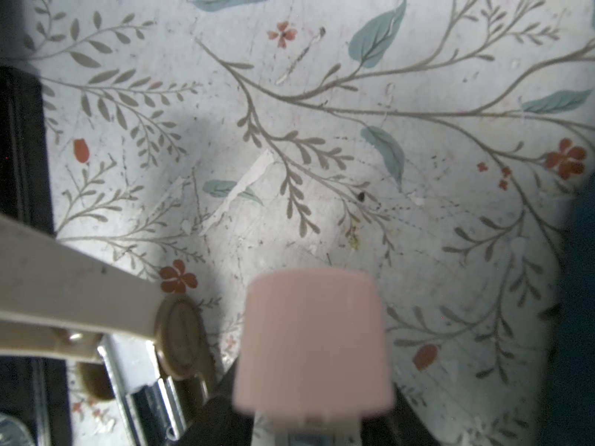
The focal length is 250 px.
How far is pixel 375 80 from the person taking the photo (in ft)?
0.33

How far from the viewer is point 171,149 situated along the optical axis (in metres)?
0.10

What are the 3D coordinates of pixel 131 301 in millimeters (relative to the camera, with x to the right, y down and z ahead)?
(-45, 20, 70)

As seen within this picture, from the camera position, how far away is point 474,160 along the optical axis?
98 millimetres

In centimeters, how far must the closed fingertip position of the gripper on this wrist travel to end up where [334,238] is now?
4.4

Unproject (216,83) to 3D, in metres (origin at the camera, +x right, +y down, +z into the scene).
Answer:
(-0.033, -0.053, 0.102)

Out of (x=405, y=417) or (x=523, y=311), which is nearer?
(x=405, y=417)

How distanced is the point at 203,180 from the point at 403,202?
8.1cm

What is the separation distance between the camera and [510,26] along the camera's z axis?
9.8cm

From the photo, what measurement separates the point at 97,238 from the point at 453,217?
142 mm

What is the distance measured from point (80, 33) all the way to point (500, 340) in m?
0.20

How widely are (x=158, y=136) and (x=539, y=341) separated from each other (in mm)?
170

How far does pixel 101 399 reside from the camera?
81 millimetres

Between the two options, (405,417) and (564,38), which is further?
(564,38)

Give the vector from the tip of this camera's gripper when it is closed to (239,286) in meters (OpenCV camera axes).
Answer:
(-0.026, -0.025, 0.006)

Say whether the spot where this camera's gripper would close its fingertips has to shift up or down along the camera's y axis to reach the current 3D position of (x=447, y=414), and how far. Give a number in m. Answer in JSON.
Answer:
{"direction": "down", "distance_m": 0.022}

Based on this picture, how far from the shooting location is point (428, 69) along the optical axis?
99 millimetres

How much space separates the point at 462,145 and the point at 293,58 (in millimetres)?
76

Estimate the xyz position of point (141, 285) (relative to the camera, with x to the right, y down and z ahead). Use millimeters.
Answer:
(-45, 17, 76)

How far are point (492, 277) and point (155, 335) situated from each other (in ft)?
0.40

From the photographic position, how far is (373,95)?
100mm

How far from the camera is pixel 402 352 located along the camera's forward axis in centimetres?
9.8

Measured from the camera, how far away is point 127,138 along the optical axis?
4.07 inches

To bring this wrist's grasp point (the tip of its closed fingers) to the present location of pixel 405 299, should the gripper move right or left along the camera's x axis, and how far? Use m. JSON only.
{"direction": "right", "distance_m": 0.040}

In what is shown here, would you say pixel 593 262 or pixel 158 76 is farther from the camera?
pixel 158 76
